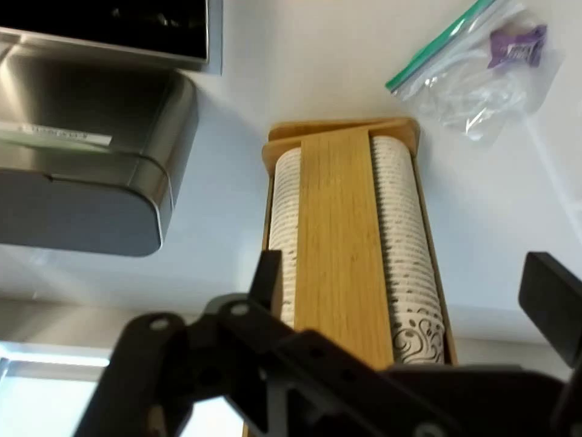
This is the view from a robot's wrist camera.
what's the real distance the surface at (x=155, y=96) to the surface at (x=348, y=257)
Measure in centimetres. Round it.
Approx. 30 centimetres
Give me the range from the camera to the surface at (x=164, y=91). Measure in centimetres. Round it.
Approx. 55 centimetres
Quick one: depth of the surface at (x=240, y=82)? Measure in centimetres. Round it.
Approx. 59 centimetres
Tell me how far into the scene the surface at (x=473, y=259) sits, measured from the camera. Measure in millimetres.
Approx. 867 millimetres
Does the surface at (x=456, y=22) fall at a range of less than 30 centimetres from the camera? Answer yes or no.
No
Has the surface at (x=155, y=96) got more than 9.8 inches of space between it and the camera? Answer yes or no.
Yes
